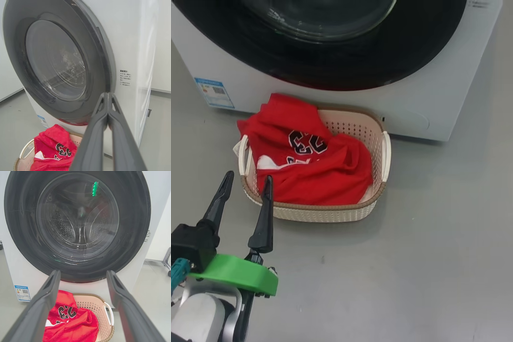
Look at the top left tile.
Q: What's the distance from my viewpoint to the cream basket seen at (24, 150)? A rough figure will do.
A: Roughly 50 centimeters from the viewpoint.
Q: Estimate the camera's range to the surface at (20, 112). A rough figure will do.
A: About 107 centimeters.
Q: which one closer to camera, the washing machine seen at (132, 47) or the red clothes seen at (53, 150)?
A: It's the washing machine.
